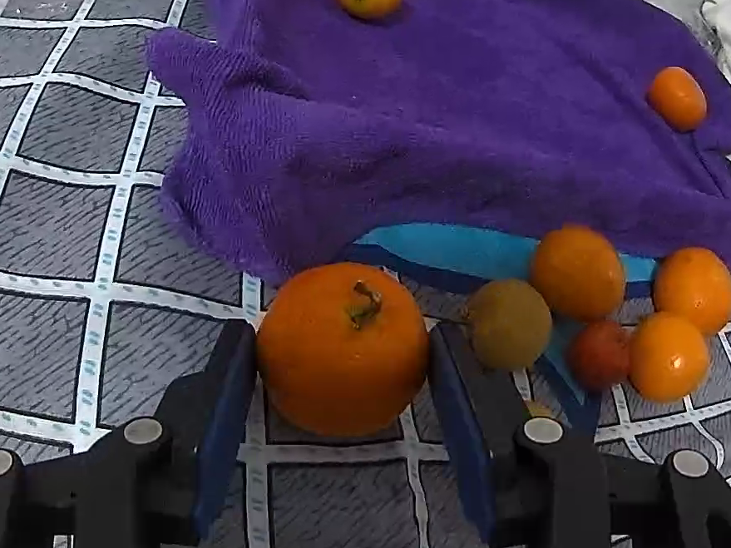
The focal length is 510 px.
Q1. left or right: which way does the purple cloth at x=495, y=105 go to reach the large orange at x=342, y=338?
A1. left

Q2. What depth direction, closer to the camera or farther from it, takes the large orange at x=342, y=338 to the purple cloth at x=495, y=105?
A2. farther

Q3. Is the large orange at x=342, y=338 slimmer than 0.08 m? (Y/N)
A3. Y.

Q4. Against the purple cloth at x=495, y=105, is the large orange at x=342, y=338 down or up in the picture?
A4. down

